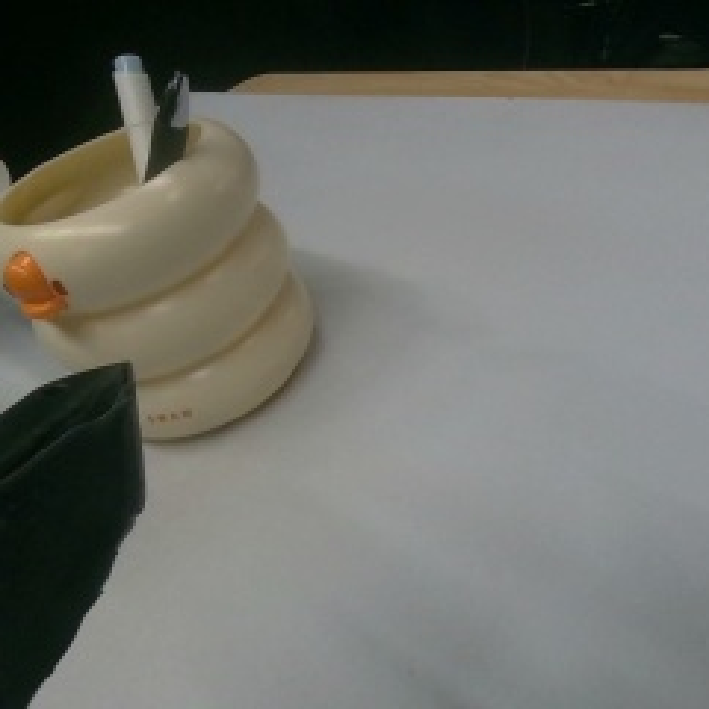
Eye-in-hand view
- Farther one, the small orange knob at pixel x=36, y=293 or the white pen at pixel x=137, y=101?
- The white pen.
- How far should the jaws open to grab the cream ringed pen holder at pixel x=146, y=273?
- 94 mm.
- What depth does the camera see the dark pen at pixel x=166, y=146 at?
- 209 mm.
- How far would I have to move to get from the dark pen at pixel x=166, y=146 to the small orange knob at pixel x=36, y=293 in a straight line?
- 62 mm.
